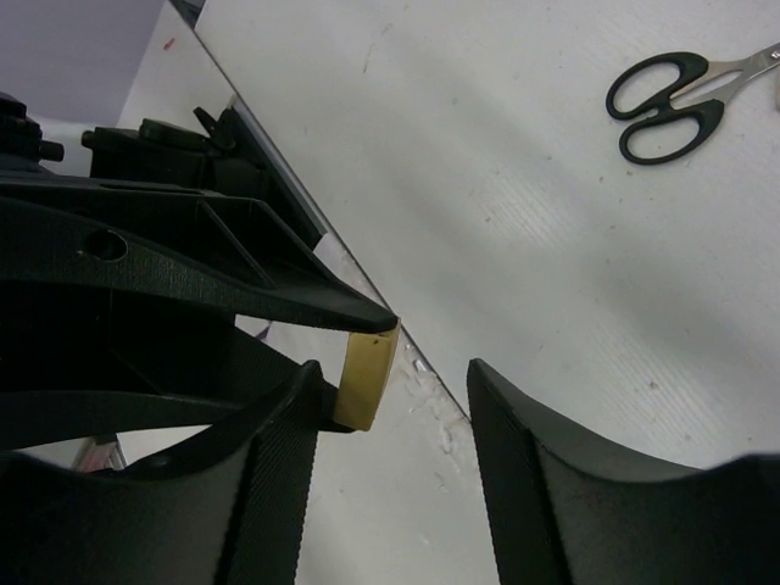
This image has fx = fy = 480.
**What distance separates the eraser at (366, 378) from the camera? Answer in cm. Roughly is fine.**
Roughly 14cm from the viewpoint.

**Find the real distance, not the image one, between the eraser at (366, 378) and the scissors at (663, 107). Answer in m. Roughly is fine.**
That's roughly 0.23m.

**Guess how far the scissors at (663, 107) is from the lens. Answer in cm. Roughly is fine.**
The depth is 26cm.

